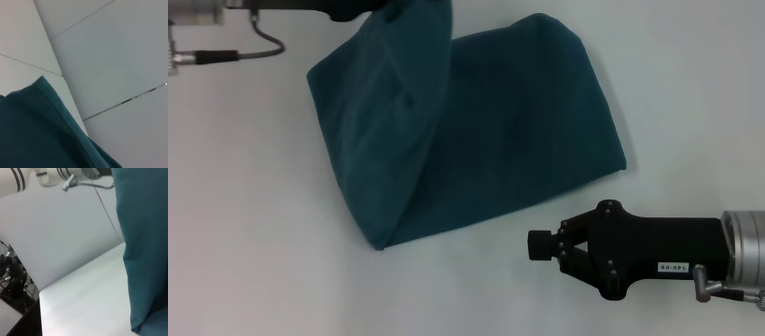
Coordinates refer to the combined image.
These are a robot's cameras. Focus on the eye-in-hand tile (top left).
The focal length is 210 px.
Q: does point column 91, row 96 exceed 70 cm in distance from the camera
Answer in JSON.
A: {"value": true}
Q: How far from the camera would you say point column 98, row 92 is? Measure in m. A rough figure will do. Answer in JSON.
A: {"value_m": 0.85}
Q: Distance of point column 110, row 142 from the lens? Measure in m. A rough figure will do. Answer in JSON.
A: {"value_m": 0.82}
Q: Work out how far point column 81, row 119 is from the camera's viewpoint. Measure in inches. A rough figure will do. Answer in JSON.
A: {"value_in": 33}
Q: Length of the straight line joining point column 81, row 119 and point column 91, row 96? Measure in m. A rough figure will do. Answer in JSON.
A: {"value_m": 0.10}
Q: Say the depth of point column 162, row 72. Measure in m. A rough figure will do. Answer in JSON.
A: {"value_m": 0.78}
